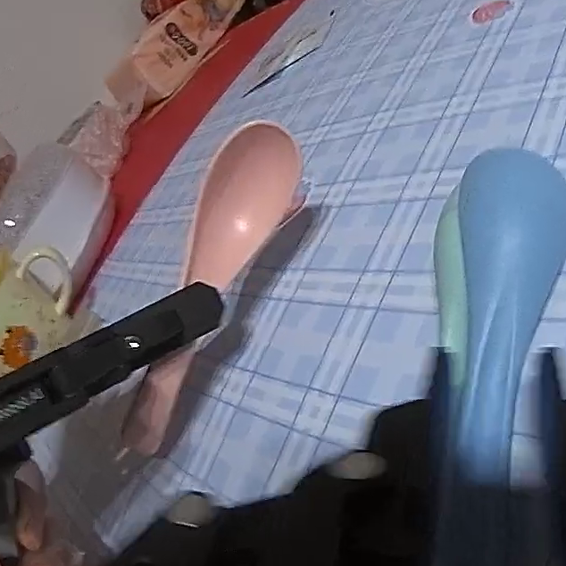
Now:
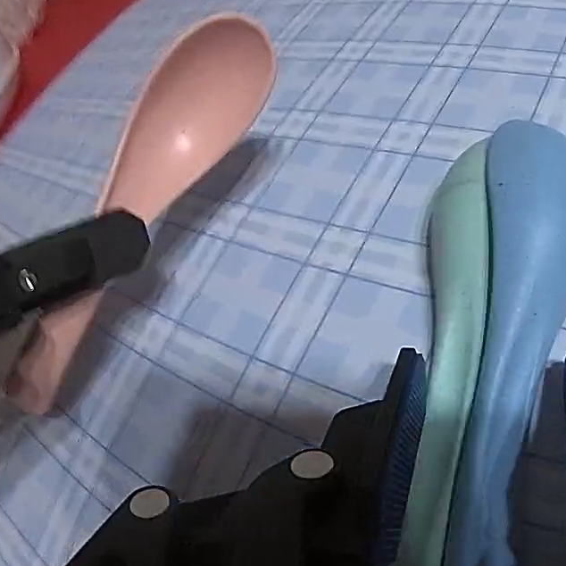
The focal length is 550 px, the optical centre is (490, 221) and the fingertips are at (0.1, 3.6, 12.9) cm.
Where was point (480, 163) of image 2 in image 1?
[457, 196]
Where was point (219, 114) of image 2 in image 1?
[266, 198]
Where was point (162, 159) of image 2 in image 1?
[227, 242]
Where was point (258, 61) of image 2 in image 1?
[287, 148]
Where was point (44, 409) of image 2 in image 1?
[146, 453]
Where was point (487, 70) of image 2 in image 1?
[487, 110]
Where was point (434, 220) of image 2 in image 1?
[437, 250]
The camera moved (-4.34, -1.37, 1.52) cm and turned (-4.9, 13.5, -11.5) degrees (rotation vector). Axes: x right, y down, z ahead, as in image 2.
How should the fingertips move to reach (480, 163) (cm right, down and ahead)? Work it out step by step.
In image 1: (457, 196)
Lens distortion: small
With the camera's turn undone = (457, 196) rotated by (4.9, -13.5, 11.5) degrees = (333, 127)
Shift in x = 333 − 480 = -147 px
Pixels from centre = 333 − 490 = -157 px
Depth = (focal length × move right − pixels from centre × move ahead) ÷ shift = (550 × (-4.34) − (-157) × 1.52) ÷ (-147) = (-2387 − (-238.64)) ÷ (-147) = -2148.36 ÷ (-147) = 14.6 cm
Right of the camera = (x − centre x) × depth ÷ focal length = (480 − 490) × 14.6 ÷ 550 = -0.3 cm
Down from the camera = (y − centre y) × depth ÷ focal length = (163 − 221) × 14.6 ÷ 550 = -1.5 cm
From the fingertips = (right, down, depth) − fingertips = (-0.3, -1.5, 14.6) − (0.1, 3.6, 12.9) = (-0.4, -5.1, 1.7) cm
Between the fingers? no
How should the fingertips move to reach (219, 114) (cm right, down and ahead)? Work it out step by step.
In image 1: (266, 198)
Lens distortion: noticeable, but triangulation still works here
With the camera's turn undone = (266, 198) rotated by (4.9, -13.5, 11.5) degrees = (109, 79)
Shift in x = 109 − 219 = -110 px
Pixels from centre = 109 − 490 = -381 px
Depth = (focal length × move right − pixels from centre × move ahead) ÷ shift = (550 × (-4.34) − (-381) × 1.52) ÷ (-110) = (-2387 − (-579.12)) ÷ (-110) = -1807.88 ÷ (-110) = 16.4 cm
Right of the camera ≈ -8.9 cm
Down from the camera ≈ -3.6 cm
From the fingertips = (right, down, depth) − fingertips = (-8.9, -3.6, 16.4) − (0.1, 3.6, 12.9) = (-9.0, -7.2, 3.5) cm
Between the fingers? no
